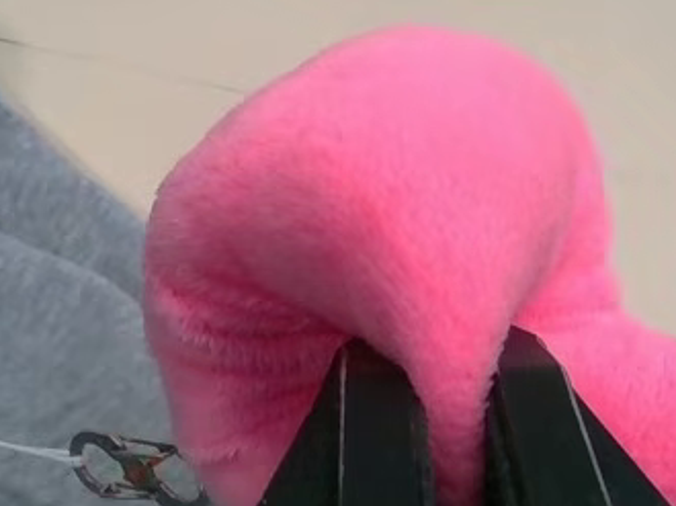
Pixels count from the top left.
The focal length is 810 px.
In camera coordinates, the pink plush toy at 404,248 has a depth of 3.0 inches.
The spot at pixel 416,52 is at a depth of 3.5 inches.
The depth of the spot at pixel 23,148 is 11.4 inches.
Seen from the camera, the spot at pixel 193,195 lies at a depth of 3.5 inches.
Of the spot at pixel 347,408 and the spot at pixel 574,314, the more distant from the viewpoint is the spot at pixel 574,314.
